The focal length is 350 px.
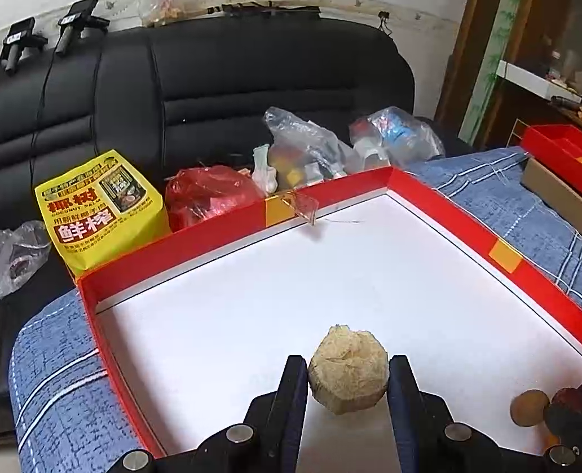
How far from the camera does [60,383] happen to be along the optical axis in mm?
137

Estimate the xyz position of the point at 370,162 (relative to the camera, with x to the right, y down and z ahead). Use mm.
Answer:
(203, -199, 883)

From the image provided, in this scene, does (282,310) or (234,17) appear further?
(234,17)

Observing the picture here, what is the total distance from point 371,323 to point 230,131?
85.6 cm

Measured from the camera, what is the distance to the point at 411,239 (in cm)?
25.7

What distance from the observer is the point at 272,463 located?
64 millimetres

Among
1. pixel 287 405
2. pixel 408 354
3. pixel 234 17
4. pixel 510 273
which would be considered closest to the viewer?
pixel 287 405

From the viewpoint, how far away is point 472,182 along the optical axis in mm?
361

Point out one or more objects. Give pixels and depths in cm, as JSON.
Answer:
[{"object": "big red tray", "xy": [457, 212], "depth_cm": 25.7}, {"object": "yellow packet", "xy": [98, 209], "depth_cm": 62.2}, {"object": "black sofa", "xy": [203, 71], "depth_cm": 88.7}]

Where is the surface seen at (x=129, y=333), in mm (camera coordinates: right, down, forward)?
(-88, 49, 167)

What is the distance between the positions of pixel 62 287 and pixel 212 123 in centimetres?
58.2

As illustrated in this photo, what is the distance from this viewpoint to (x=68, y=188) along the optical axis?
675mm

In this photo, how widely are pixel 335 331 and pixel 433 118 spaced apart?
1612 millimetres

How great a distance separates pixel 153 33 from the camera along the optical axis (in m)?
0.825

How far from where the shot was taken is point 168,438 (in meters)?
0.129

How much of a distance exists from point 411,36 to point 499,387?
1491mm

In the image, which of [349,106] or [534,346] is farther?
[349,106]

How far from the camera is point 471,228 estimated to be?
0.250m
